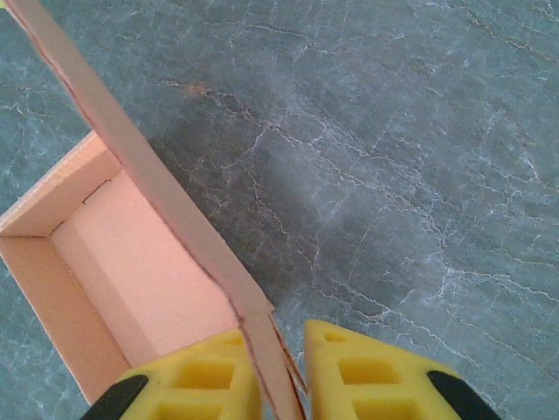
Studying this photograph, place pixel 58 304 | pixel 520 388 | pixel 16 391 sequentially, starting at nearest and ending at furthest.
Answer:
pixel 520 388 → pixel 58 304 → pixel 16 391

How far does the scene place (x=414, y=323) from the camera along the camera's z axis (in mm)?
203

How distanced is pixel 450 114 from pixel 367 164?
5.8 cm

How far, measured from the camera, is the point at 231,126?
0.23m

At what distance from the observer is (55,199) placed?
22.3 cm

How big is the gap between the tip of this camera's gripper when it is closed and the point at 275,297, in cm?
12.8

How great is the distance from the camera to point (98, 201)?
245 millimetres

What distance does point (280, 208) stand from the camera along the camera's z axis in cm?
22.3

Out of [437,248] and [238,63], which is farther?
[238,63]

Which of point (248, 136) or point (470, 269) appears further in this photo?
point (248, 136)

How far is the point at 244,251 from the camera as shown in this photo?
226 mm

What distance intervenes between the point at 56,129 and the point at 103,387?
19.0 cm

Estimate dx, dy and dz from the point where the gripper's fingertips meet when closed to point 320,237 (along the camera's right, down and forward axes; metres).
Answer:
(0.024, -0.016, 0.124)

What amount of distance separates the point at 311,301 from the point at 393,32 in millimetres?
180

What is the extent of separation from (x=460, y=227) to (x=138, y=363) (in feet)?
0.74

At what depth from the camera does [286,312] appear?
0.22m

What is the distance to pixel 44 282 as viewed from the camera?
223 mm

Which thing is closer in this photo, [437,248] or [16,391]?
[437,248]

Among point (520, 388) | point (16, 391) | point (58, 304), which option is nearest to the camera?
point (520, 388)

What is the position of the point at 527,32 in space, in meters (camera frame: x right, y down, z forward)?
(0.147, -0.105, 0.203)

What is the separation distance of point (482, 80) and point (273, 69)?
0.13m

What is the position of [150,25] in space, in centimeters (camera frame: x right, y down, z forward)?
(-9.9, -13.5, 25.2)

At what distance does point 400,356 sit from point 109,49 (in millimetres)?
287

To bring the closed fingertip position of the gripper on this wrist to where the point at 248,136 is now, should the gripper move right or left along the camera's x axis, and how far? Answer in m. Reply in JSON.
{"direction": "left", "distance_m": 0.024}

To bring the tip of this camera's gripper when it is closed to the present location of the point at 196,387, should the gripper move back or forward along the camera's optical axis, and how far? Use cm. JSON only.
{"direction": "back", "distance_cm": 2.1}

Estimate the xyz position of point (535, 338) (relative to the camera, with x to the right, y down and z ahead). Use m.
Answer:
(0.142, 0.074, 0.190)

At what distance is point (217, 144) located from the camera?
0.23 metres
